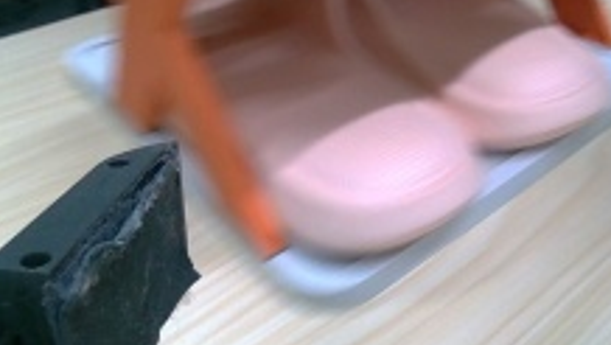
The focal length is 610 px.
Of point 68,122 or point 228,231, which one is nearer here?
point 228,231

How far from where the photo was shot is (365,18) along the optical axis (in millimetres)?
302

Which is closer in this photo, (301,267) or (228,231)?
(301,267)

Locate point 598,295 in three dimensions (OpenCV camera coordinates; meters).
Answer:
(0.108, 0.046, 0.216)

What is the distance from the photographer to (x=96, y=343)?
0.075 m

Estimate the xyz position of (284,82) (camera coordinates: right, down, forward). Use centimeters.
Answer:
(-0.9, -4.1, 27.6)

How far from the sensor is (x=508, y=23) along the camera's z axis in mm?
294

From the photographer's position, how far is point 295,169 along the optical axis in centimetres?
23.2

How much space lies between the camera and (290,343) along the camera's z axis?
0.215 m

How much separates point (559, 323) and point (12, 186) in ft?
0.814

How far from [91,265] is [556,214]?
22.1 centimetres

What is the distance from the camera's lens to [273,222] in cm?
23.2

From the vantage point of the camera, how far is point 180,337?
0.731 ft

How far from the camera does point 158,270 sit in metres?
0.091

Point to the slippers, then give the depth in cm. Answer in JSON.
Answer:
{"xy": [390, 93], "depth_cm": 25.8}

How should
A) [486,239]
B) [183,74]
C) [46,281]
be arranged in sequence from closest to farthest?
[46,281]
[183,74]
[486,239]

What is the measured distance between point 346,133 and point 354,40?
0.257 feet

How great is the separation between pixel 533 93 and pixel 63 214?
0.724 ft
